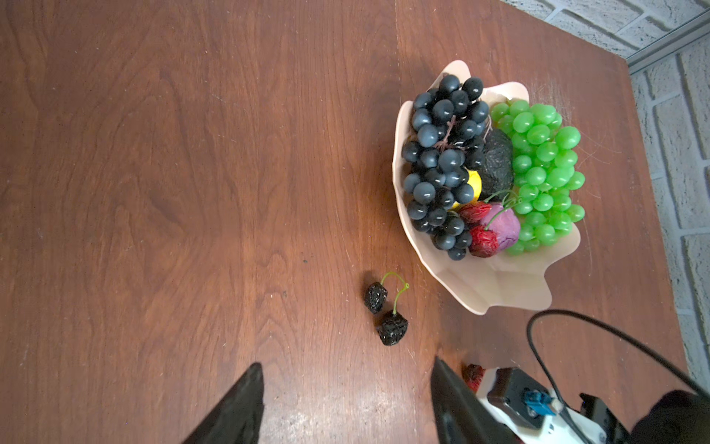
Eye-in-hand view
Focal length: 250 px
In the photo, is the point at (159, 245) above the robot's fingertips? yes
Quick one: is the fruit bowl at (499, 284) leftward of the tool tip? no
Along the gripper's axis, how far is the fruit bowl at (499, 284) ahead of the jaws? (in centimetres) 15.5 cm
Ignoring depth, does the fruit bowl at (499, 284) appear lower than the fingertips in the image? no
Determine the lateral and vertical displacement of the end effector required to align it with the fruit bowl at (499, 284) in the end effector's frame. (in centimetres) right 16.7 cm / down 8.4 cm
